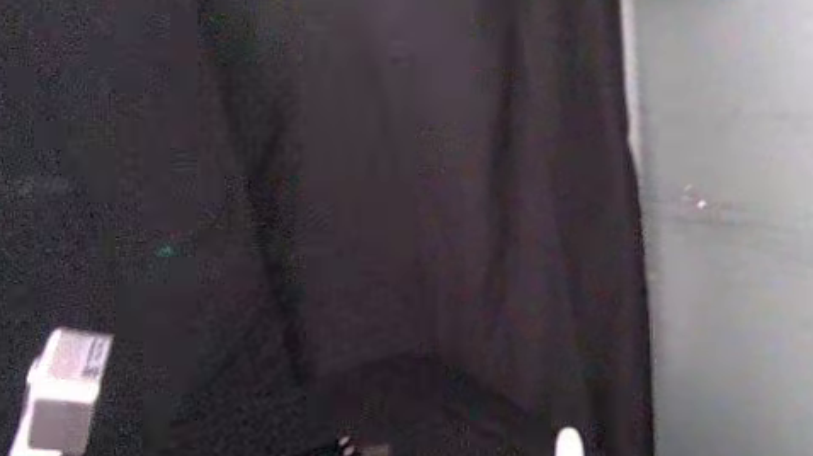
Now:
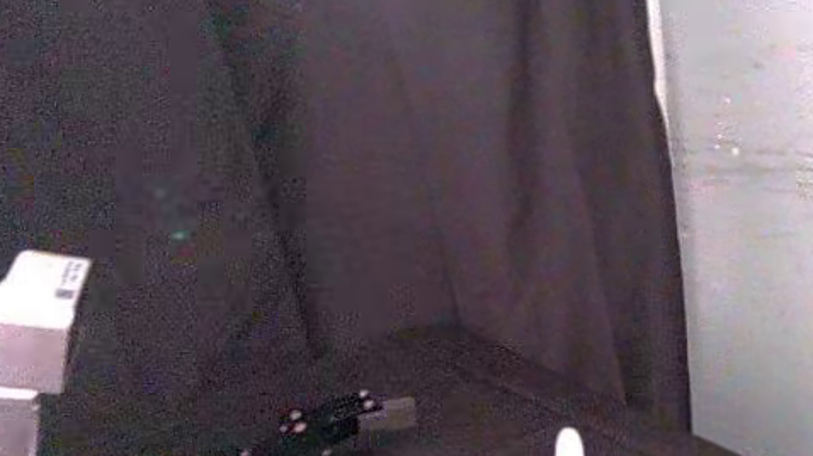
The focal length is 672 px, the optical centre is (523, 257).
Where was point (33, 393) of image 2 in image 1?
[58, 454]
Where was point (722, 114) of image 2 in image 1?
[690, 168]
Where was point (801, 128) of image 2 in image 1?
[762, 188]
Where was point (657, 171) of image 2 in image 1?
[628, 217]
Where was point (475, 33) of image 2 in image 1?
[461, 83]
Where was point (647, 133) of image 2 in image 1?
[620, 182]
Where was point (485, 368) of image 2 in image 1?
[459, 402]
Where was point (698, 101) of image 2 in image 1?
[668, 154]
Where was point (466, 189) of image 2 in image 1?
[448, 228]
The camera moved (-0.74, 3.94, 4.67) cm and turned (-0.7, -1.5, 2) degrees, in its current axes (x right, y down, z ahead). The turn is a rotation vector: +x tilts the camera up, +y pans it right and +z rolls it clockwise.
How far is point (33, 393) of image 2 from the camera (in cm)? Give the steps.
Same point in image 1: (58, 454)
Lens distortion: small
Corrected for the turn = (58, 454) rotated by (0.7, 1.5, -2) degrees = (92, 457)
Disparity in y = 457 − 393 = 64 px
Pixels from centre = 457 − 257 = 200 px
Depth = (focal length × move down − pixels from centre × move ahead) ÷ disparity = (672 × 3.94 − 200 × 4.67) ÷ 64 = (2647.68 − 934) ÷ 64 = 1713.68 ÷ 64 = 26.8 cm
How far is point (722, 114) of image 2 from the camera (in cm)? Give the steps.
Same point in image 1: (690, 168)
Lens distortion: small
Corrected for the turn = (690, 168) rotated by (0.7, 1.5, -2) degrees = (706, 153)
Disparity in y = 153 − 114 = 39 px
Pixels from centre = 153 − 257 = -104 px
Depth = (focal length × move down − pixels from centre × move ahead) ÷ disparity = (672 × 3.94 − (-104) × 4.67) ÷ 39 = (2647.68 − (-485.68)) ÷ 39 = 3133.36 ÷ 39 = 80.3 cm
